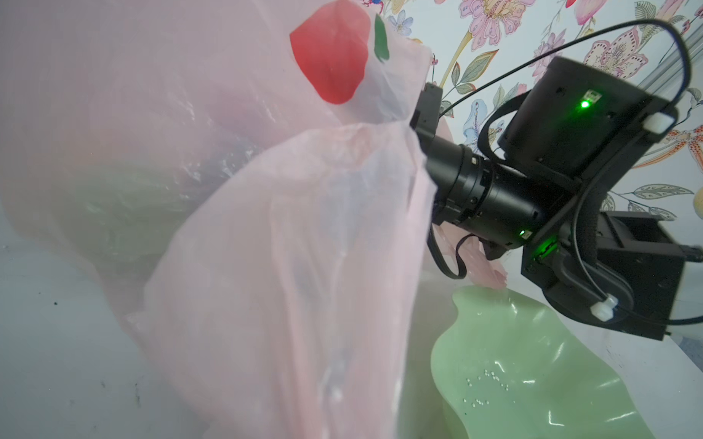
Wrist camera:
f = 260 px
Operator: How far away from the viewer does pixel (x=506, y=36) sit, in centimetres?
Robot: 51.6 cm
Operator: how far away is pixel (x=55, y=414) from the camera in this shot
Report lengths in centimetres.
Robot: 13.7 cm
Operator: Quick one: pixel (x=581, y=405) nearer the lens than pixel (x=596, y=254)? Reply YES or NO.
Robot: NO
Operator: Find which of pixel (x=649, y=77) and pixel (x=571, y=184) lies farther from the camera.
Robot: Pixel (x=649, y=77)
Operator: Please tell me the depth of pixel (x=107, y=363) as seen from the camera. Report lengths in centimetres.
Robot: 15.7 cm
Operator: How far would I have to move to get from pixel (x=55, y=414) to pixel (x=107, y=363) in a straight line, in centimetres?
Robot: 2.6 cm
